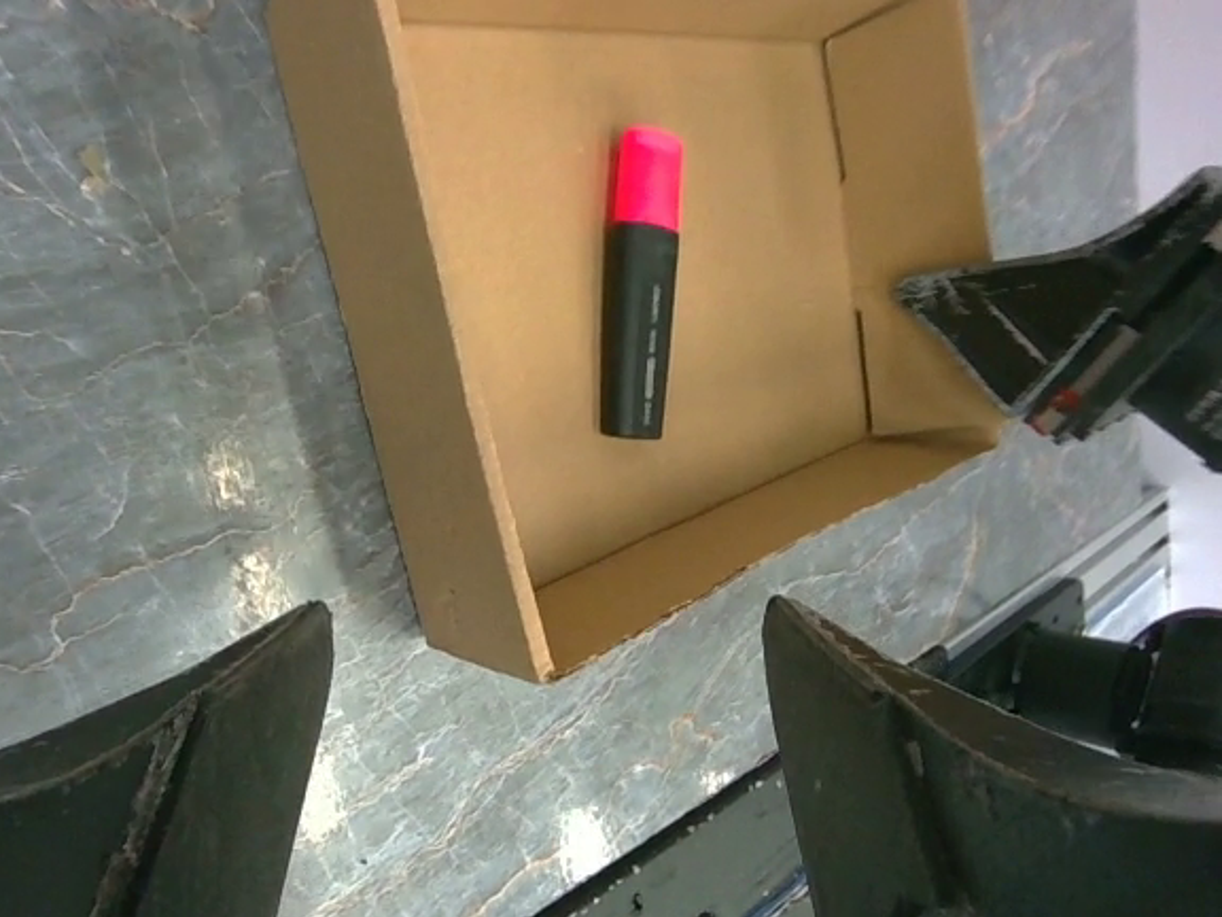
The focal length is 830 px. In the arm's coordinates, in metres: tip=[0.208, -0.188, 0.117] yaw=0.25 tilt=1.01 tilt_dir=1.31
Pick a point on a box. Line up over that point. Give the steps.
Box: pixel (455, 122)
Going straight down, the gripper lands at: (315, 567)
Gap right in the picture ~ 0.044 m
Gap up in the picture ~ 0.133 m
Picture right, in the arm's axes = (cos(yaw), sin(yaw)) = (cos(0.25), sin(0.25)) = (0.969, 0.247)
Picture up, in the arm's axes = (-sin(yaw), cos(yaw)) = (-0.247, 0.969)
Move = gap right * picture right + gap up * picture up = 0.044 * (0.969, 0.247) + 0.133 * (-0.247, 0.969) = (0.010, 0.140) m
New position = tip + move = (0.208, -0.188) + (0.010, 0.140) = (0.218, -0.048) m
Length of the move = sqrt(0.010**2 + 0.140**2) = 0.140 m
Lined up before the move (within 0.02 m)? 0.140 >= 0.02, so no
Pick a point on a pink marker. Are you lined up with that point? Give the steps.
Pink marker: pixel (643, 211)
Going straight down, the gripper lands at: (315, 567)
Gap right in the picture ~ 0.108 m
Gap up in the picture ~ 0.114 m
Picture right, in the arm's axes = (cos(yaw), sin(yaw)) = (cos(0.25), sin(0.25)) = (0.969, 0.247)
Picture up, in the arm's axes = (-sin(yaw), cos(yaw)) = (-0.247, 0.969)
Move = gap right * picture right + gap up * picture up = 0.108 * (0.969, 0.247) + 0.114 * (-0.247, 0.969) = (0.076, 0.137) m
New position = tip + move = (0.208, -0.188) + (0.076, 0.137) = (0.284, -0.051) m
Length of the move = sqrt(0.076**2 + 0.137**2) = 0.157 m
Lined up (within 0.02 m)? 0.157 >= 0.02, so no
